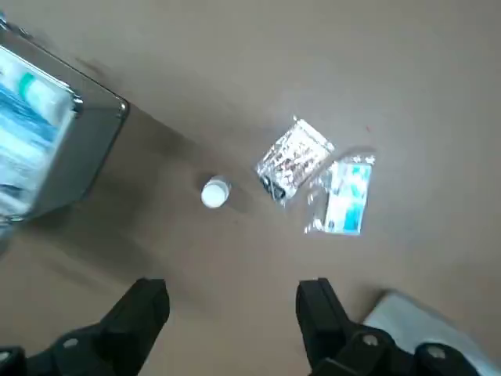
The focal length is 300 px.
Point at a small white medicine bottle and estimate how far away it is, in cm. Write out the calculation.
Position in the image: (215, 193)
Edges: (206, 182), (225, 201)
Size in pixels = sqrt((225 - 206)**2 + (201 - 182)**2) = 27 px
Physical size ~ 3.6 cm
Distance from the camera = focal length * physical size / size in pixels = 300 * 3.6 / 27 = 40.0 cm
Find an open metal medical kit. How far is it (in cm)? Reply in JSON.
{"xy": [39, 133], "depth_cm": 32.8}
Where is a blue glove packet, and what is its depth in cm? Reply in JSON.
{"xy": [343, 197], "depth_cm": 45.5}
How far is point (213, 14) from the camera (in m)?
0.408
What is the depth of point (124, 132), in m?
0.445
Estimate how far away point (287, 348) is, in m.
0.511
